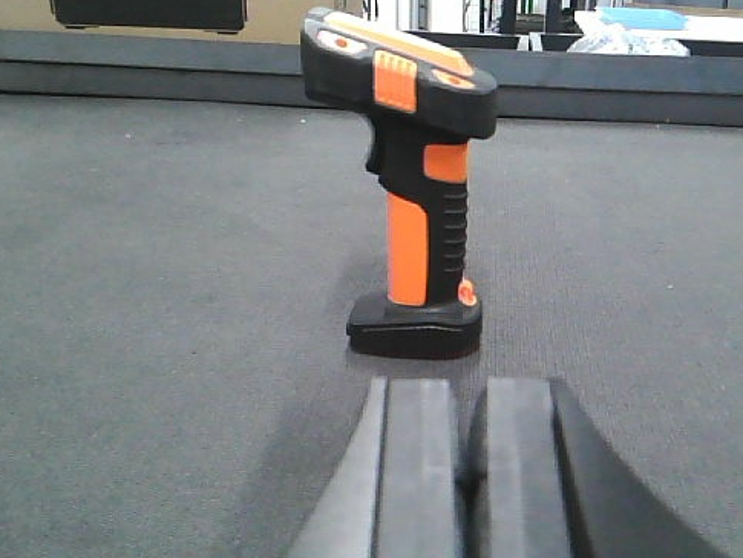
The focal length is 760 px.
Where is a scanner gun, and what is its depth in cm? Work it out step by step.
Position in the image: (412, 193)
Opposite edges: (399, 31), (399, 354)
Apparent size = 354 − 31 = 323 px
Actual size ≈ 17.8 cm
Depth = focal length × actual size / apparent size = 760 × 17.8 / 323 = 41.9 cm
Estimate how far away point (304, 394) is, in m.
0.396
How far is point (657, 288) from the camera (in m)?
0.523
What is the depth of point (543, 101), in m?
0.949
